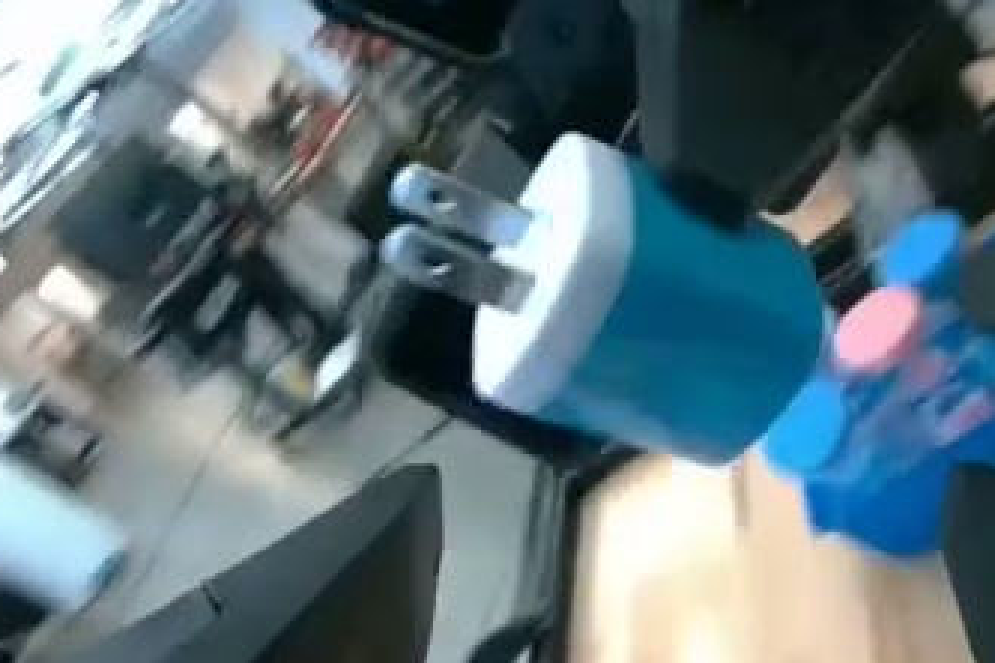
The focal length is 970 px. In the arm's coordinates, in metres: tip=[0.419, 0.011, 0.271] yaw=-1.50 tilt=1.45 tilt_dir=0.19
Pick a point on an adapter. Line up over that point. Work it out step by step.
Adapter: at (646, 330)
Going straight down, the gripper lands at: (698, 499)
Offset right in the image: about 0.009 m (as if seen from straight overhead; perspective puts the point's pixel left of the landing spot)
Offset up in the image: about 0.004 m
Image right, in the arm's axes = (cos(yaw), sin(yaw)) = (cos(-1.50), sin(-1.50)) = (0.071, -0.997)
Image up, in the arm's axes = (-sin(yaw), cos(yaw)) = (0.997, 0.071)
Move = offset right * image right + offset up * image up = 0.009 * (0.071, -0.997) + 0.004 * (0.997, 0.071) = (0.005, -0.009) m
Goal = tip + move = (0.419, 0.011) + (0.005, -0.009) = (0.424, 0.002) m
Distance to move = sqrt(0.005^2 + (-0.009)^2) = 0.010 m
Lined up already (within 0.02 m)? 0.010 < 0.02, so yes
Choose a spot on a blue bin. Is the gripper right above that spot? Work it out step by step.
Blue bin: at (957, 419)
Going straight down, the gripper lands at: (698, 499)
Offset right in the image: about -0.017 m (as if seen from straight overhead; perspective puts the point's pixel right of the landing spot)
Offset up in the image: about 0.254 m
Image right, in the arm's axes = (cos(yaw), sin(yaw)) = (cos(-1.50), sin(-1.50)) = (0.071, -0.997)
Image up, in the arm's axes = (-sin(yaw), cos(yaw)) = (0.997, 0.071)
Move = offset right * image right + offset up * image up = -0.017 * (0.071, -0.997) + 0.254 * (0.997, 0.071) = (0.252, 0.035) m
Goal = tip + move = (0.419, 0.011) + (0.252, 0.035) = (0.671, 0.046) m
Distance to move = sqrt(0.252^2 + 0.035^2) = 0.254 m
Lined up (within 0.02 m)? 0.254 >= 0.02, so no
